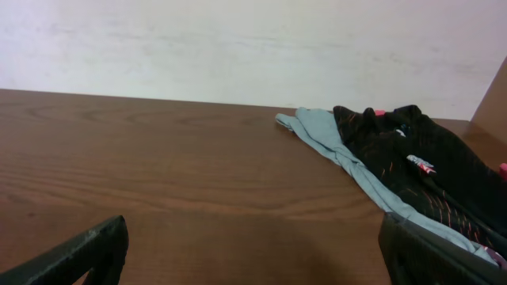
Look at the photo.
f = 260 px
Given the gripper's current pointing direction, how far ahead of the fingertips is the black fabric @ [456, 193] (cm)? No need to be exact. 22 cm
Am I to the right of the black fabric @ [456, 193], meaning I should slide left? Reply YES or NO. NO
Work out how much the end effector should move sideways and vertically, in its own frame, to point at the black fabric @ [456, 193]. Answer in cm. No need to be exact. 28 cm right, then 14 cm down
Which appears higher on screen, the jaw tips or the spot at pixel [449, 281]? the jaw tips
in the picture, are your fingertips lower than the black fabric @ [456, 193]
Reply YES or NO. YES
